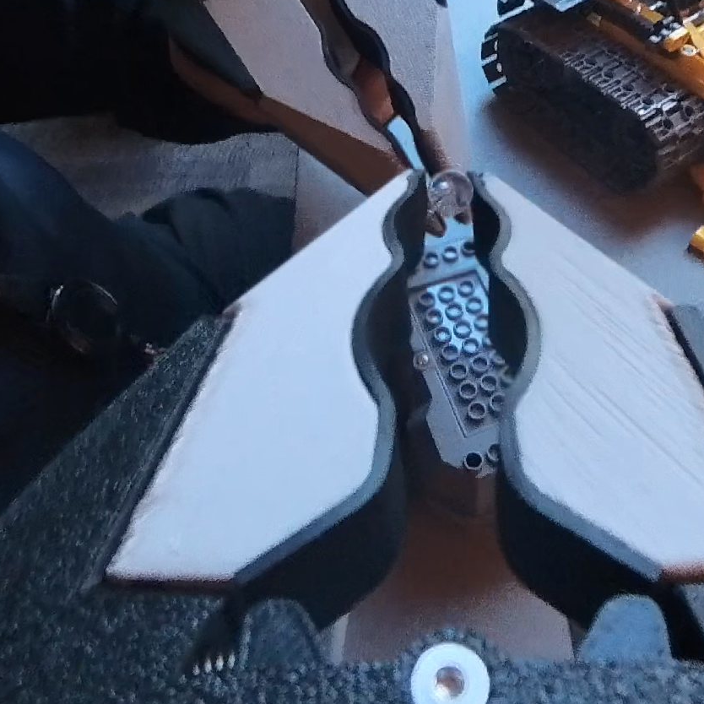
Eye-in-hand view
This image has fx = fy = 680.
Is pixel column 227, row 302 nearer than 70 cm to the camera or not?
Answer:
yes
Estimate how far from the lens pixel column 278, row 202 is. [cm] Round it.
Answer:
49
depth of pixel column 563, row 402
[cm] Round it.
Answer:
8
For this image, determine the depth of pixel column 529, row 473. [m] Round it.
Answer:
0.07
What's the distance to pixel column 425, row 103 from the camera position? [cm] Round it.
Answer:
18
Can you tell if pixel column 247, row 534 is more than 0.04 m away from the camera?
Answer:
yes
